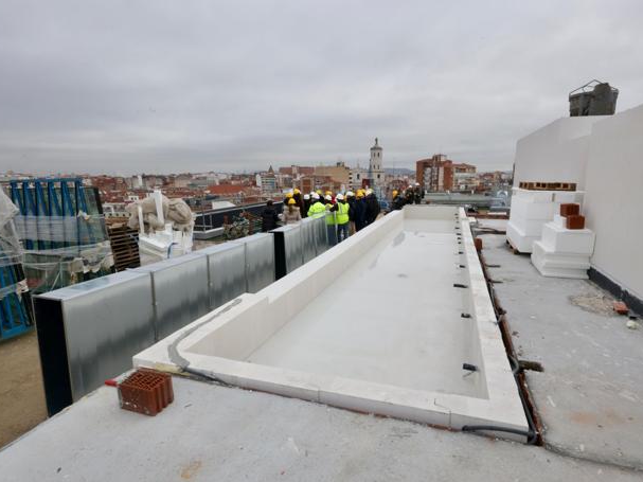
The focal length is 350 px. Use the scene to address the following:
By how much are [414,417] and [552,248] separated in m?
4.61

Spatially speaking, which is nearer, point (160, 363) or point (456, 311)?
point (160, 363)

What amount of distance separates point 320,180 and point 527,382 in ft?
253

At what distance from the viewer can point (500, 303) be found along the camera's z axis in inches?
172

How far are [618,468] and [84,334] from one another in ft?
11.9

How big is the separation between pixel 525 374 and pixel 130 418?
2766 mm

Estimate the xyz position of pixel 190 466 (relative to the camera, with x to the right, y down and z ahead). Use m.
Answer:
(-0.63, 1.09, 1.72)

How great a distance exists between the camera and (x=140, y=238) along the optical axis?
6.99m

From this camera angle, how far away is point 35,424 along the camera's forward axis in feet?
15.0

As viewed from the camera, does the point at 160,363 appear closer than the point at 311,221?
Yes

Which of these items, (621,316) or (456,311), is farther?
(456,311)

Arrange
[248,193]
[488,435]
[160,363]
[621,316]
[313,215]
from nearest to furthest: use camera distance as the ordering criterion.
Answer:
[488,435] → [160,363] → [621,316] → [313,215] → [248,193]

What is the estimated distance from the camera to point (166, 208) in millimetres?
7066

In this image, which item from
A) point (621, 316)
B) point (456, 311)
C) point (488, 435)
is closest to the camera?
point (488, 435)

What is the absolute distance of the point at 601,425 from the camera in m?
2.09

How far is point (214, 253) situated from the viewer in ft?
15.2

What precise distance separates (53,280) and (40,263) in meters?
0.43

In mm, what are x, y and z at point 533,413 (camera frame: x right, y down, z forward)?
(1299, 1058, 2125)

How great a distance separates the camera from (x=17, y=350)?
6.70m

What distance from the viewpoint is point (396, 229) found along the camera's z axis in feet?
43.5

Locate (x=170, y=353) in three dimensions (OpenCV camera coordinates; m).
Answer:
(-1.13, 0.84, 2.65)

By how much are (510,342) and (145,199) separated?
6.67 m

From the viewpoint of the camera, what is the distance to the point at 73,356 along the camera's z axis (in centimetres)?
282
